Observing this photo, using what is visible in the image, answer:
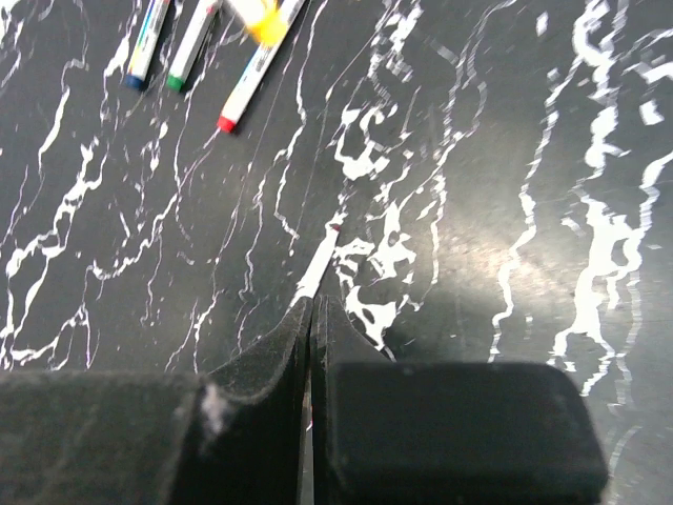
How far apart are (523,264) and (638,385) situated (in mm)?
73

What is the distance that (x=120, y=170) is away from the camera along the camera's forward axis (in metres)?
0.273

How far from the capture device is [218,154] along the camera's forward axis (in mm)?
254

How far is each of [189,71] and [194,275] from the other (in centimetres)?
13.0

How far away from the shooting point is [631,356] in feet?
0.611

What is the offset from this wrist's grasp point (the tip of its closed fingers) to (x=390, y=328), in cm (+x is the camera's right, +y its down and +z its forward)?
(3.6, 2.1, 6.7)

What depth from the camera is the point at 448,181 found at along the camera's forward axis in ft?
0.706

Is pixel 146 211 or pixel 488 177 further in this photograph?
pixel 146 211

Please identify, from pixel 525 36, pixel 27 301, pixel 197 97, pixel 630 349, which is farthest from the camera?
pixel 27 301

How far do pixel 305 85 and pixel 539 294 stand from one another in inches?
6.76

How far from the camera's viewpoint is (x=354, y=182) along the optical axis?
22.9cm

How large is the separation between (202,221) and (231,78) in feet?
0.299

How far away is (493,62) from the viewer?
214mm

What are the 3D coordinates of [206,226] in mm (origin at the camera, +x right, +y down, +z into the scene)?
(-79, -18, 251)

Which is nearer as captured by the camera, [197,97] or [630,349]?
[630,349]

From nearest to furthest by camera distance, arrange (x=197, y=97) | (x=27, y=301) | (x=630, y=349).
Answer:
(x=630, y=349), (x=197, y=97), (x=27, y=301)

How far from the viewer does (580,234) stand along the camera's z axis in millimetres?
196

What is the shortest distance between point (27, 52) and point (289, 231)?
25.6 cm

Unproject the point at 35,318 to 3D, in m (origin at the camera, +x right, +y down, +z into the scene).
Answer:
(-0.207, 0.042, 0.281)

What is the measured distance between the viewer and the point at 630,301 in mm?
188

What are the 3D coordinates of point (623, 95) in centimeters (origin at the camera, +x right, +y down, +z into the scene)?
(13.7, -7.7, 19.7)

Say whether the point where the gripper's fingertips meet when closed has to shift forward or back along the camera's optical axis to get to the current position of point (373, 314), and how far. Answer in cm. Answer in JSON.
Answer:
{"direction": "forward", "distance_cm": 7.0}

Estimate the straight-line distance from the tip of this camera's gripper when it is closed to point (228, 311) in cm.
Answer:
10.9

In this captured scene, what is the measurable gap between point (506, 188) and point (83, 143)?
0.275 meters

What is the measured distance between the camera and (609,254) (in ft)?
0.631

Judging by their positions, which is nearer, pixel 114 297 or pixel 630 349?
pixel 630 349

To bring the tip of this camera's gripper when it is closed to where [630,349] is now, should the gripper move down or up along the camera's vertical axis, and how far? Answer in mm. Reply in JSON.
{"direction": "down", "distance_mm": 26}
